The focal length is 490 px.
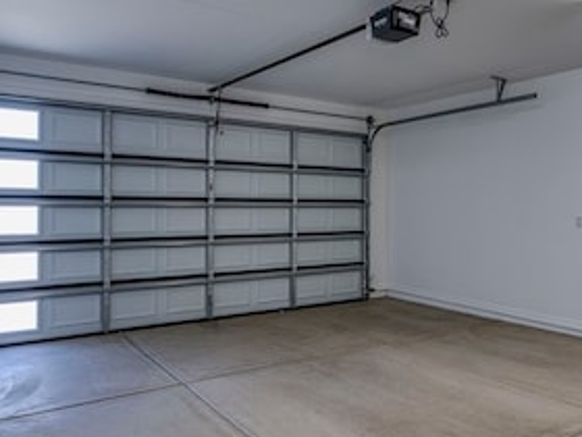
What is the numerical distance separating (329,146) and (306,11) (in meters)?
3.43

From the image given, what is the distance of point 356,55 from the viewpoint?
15.3ft

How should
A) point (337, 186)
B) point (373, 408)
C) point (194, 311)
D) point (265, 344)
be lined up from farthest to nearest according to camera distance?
point (337, 186)
point (194, 311)
point (265, 344)
point (373, 408)

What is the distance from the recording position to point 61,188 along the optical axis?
5272 millimetres

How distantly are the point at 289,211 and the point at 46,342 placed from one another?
3173 mm

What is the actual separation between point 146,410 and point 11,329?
7.99 feet

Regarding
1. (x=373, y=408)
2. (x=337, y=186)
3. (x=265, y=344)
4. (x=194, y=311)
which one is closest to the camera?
(x=373, y=408)

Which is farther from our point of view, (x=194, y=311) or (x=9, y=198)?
(x=194, y=311)

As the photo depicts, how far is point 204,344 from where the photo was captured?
5.00m

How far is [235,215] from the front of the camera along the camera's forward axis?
6.31 meters

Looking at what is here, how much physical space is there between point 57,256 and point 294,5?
3.53m

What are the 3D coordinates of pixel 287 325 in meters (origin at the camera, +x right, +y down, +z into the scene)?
(0.01, 1.24, 5.80)

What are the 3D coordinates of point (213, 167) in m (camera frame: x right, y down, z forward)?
(-0.90, -0.64, 6.08)

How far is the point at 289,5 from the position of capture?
11.7 feet

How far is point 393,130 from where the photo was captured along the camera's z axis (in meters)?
7.40

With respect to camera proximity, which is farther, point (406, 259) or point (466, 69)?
point (406, 259)

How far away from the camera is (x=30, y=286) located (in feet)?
16.8

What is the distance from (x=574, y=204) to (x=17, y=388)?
5416 mm

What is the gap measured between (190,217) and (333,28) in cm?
297

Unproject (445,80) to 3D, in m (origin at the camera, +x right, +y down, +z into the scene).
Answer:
(1.84, -1.62, 5.53)

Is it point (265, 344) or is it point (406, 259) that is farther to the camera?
point (406, 259)

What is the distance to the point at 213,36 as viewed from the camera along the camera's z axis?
4.28m

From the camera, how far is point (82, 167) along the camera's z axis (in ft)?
17.6
